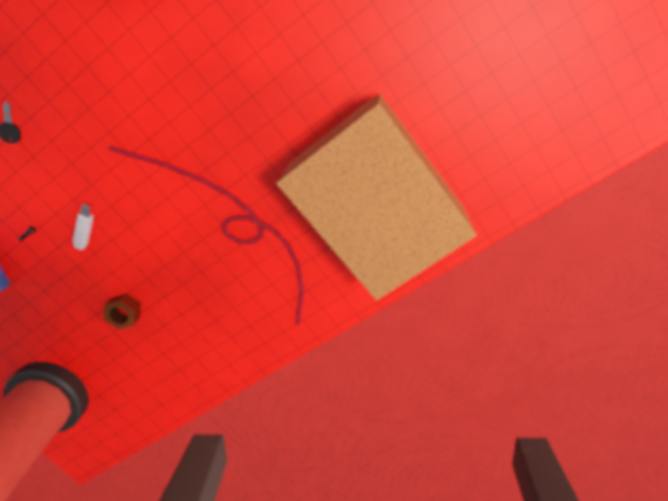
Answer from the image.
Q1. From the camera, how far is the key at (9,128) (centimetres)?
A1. Approx. 47.8cm.

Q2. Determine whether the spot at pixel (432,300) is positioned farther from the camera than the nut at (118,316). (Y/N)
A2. Y.

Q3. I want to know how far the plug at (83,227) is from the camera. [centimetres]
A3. Approx. 50.6cm.

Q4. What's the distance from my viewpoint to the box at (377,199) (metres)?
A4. Approx. 0.398m.

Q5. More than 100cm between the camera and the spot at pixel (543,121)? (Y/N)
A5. N.

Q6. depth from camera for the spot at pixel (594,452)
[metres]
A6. Approx. 1.477m.

